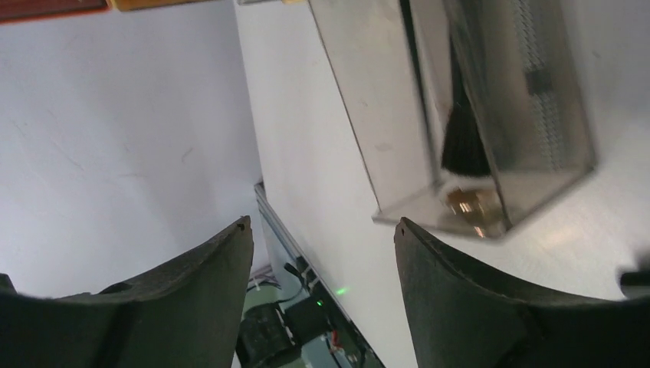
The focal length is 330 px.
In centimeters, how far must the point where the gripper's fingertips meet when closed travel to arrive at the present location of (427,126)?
10.4

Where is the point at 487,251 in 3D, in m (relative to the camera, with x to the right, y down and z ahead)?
(0.098, 0.041, 0.202)

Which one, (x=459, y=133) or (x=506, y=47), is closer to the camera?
(x=506, y=47)

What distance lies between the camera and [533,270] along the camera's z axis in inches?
7.03

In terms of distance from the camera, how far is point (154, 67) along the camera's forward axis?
49.3 centimetres

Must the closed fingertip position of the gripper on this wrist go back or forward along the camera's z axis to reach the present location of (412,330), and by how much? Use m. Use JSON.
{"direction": "back", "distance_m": 0.030}

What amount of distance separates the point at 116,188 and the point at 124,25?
26.9cm

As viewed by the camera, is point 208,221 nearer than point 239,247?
No

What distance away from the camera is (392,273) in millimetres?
321

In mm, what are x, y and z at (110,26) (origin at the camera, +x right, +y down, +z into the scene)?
(-291, -211, 438)

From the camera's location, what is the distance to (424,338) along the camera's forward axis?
0.345 feet

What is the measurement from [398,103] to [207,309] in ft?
0.603

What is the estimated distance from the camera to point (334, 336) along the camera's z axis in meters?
0.535

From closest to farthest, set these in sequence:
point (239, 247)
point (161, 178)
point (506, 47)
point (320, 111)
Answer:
1. point (239, 247)
2. point (506, 47)
3. point (320, 111)
4. point (161, 178)

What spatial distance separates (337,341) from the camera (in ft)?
1.746

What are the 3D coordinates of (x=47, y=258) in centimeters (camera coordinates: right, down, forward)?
(-48.3, 12.9, 56.4)

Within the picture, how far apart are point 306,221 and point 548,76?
1.301 feet

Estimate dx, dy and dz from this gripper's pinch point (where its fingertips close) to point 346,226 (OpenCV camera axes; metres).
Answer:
(0.022, 0.031, 0.228)

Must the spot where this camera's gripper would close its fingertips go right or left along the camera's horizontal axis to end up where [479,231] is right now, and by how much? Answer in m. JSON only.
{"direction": "right", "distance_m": 0.070}

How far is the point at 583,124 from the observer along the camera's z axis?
133 mm

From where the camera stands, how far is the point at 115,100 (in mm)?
490

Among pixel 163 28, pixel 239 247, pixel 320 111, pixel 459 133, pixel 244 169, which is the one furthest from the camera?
pixel 244 169

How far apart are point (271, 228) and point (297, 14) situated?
0.482 metres

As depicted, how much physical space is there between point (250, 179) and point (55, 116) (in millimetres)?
343

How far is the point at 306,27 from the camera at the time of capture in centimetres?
29.9

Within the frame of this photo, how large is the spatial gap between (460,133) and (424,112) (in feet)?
0.144
